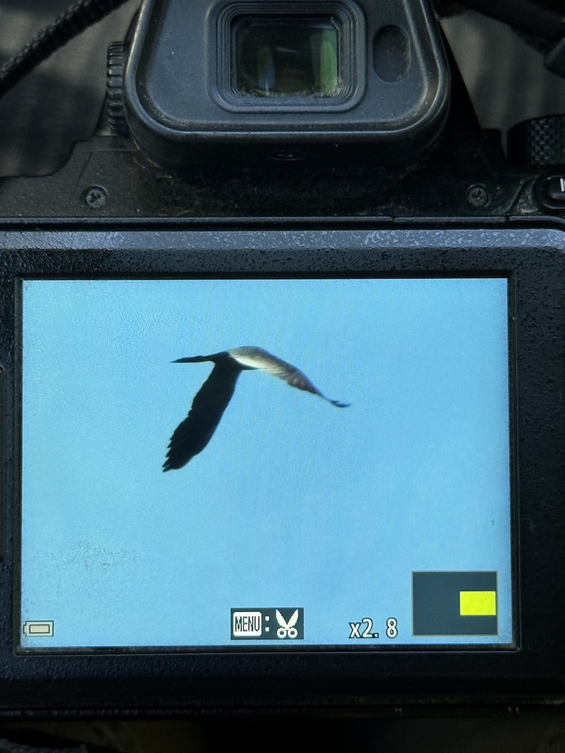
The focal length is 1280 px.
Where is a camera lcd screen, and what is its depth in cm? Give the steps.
Position in the image: (267, 465)
Edge pixels: (22, 465), (508, 465)
Apparent size = 508 - 22 = 486 px
True size ≈ 6.2 cm
Distance from the camera = focal length · true size / apparent size = 1280 · 6.2 / 486 = 16.3 cm
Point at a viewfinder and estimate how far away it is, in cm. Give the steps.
Position in the image: (285, 56)
Edge pixels: (232, 55), (338, 56)
Apparent size = √((338 - 232)² + (56 - 55)²) = 106 px
True size ≈ 1.3 cm
Distance from the camera = focal length · true size / apparent size = 1280 · 1.3 / 106 = 15.7 cm
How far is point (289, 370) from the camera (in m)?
0.163
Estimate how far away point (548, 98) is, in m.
0.187
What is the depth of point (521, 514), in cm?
16.3
